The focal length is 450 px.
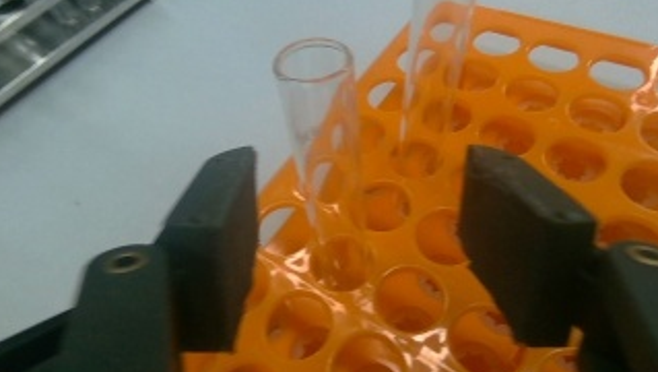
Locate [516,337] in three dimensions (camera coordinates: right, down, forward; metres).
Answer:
(0.034, 0.027, 0.080)

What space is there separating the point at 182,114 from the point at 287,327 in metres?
0.170

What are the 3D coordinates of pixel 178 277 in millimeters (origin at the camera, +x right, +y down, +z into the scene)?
(-25, 15, 73)

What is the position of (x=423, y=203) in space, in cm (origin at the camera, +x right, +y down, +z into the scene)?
(3.0, 0.6, 14.1)

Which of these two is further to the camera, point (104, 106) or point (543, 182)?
point (104, 106)

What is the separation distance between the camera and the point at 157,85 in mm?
275

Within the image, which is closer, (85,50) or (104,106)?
(104,106)

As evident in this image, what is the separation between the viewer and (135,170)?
0.775 ft

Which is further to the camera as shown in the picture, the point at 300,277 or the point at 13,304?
the point at 13,304

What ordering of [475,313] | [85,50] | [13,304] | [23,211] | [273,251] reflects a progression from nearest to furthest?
1. [475,313]
2. [273,251]
3. [13,304]
4. [23,211]
5. [85,50]

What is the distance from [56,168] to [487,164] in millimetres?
240

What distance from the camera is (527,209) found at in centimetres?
7.6

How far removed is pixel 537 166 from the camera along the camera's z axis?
0.466 ft

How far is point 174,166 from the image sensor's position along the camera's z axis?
0.768ft

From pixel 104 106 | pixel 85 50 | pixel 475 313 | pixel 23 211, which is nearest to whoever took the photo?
pixel 475 313

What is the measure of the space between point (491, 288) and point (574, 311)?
16mm

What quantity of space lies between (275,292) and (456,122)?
0.289ft

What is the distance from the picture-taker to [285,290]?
0.428 ft

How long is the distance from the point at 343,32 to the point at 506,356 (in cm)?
21.9

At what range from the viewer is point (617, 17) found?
24.9 cm

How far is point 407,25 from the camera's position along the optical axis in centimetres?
19.6

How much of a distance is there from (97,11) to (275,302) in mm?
278

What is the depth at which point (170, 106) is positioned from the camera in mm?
262
